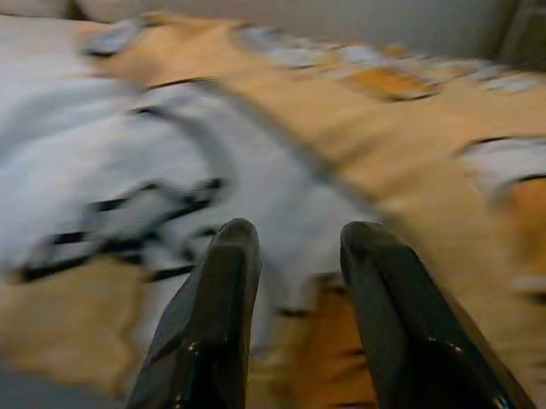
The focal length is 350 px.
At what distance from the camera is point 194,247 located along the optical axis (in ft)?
0.68

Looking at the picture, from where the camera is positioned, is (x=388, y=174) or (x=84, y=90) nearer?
(x=388, y=174)

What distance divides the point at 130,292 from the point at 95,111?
0.505 feet

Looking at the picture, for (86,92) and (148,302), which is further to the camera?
(86,92)

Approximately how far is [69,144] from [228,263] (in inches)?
8.55

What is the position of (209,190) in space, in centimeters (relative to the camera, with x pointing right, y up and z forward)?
(-4.1, 0.7, 21.7)

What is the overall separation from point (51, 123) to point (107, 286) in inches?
5.26

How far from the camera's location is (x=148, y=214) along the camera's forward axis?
8.20 inches

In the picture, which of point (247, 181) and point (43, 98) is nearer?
point (247, 181)

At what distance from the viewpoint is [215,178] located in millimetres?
219

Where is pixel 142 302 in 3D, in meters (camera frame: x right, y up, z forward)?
(-0.077, -0.059, 0.202)

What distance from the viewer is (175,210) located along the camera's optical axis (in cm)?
21.1

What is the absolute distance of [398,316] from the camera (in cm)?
6.2

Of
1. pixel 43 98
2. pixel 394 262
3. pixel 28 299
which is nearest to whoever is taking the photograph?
pixel 394 262

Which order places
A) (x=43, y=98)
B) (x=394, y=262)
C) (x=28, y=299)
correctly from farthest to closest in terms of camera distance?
(x=43, y=98)
(x=28, y=299)
(x=394, y=262)

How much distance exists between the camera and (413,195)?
0.720 ft

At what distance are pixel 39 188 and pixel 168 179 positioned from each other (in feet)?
0.26

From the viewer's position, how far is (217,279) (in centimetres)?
6.8

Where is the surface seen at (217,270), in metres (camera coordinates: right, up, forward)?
(-0.012, -0.014, 0.071)

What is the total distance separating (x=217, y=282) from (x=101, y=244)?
162 mm

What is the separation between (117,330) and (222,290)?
16.3 centimetres

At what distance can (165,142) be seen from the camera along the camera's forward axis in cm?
22.0

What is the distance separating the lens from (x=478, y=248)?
218 millimetres
